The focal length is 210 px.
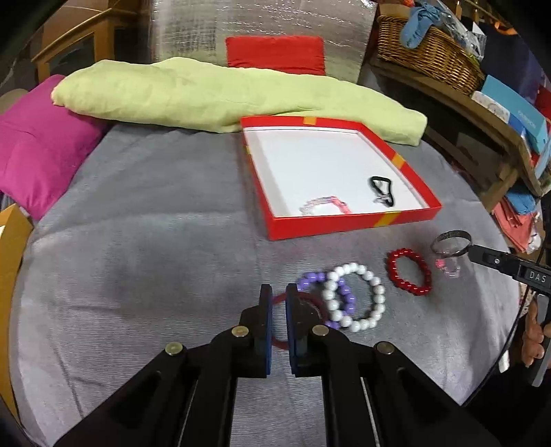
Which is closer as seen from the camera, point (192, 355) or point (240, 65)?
point (192, 355)

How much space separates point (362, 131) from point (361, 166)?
0.153 m

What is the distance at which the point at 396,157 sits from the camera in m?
0.323

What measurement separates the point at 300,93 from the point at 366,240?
13.00 inches

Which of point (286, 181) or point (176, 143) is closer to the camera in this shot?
point (286, 181)

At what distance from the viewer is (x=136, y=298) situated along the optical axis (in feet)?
0.496

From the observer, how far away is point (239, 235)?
0.211m

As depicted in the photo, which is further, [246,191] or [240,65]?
[240,65]

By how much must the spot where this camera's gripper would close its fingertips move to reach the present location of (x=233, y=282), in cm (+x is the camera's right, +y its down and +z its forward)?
(-3.6, 0.6, 4.6)

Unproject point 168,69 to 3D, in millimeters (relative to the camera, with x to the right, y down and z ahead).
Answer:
(-258, -403, 341)

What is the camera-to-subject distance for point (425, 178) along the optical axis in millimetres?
358

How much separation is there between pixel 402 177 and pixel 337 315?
293mm

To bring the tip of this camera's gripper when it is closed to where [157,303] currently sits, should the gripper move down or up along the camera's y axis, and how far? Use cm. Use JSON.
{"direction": "down", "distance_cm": 2.2}

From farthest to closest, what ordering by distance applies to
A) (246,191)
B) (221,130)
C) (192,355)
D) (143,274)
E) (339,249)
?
(221,130) > (246,191) > (339,249) > (143,274) > (192,355)

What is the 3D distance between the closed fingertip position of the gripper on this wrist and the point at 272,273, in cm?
5.6

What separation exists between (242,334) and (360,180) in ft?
0.915

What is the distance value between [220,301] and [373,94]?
0.585m

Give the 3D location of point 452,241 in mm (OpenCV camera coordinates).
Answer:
(276, 9, 243)

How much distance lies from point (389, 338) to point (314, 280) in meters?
0.091

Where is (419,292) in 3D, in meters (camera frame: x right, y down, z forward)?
(0.151, 0.059, 0.178)

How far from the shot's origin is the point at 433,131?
2.213 feet

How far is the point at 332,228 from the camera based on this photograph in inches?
8.39

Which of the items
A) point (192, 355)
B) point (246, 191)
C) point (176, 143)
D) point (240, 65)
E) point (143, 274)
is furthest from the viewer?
point (240, 65)

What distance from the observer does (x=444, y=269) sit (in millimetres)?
206

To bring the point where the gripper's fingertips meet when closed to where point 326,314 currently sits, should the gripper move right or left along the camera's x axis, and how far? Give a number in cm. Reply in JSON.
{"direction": "right", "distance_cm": 4.2}

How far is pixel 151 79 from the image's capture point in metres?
0.247

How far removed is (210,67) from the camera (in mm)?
397
